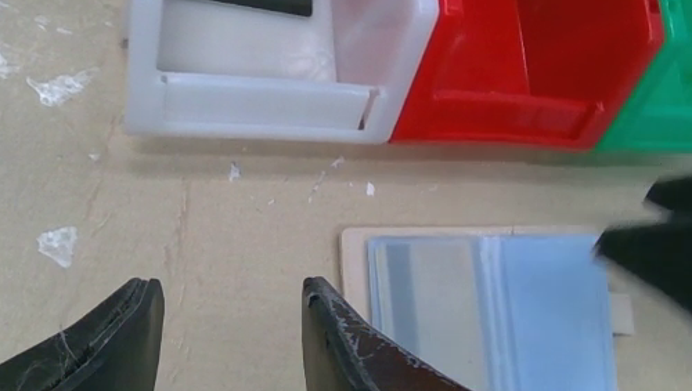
viewer distance to the surface at (505, 328) (centimetres):
32
lens-to-surface at (38, 310) distance (centimetres):
23
the surface at (462, 340) depth from viewpoint (centimetres):
31
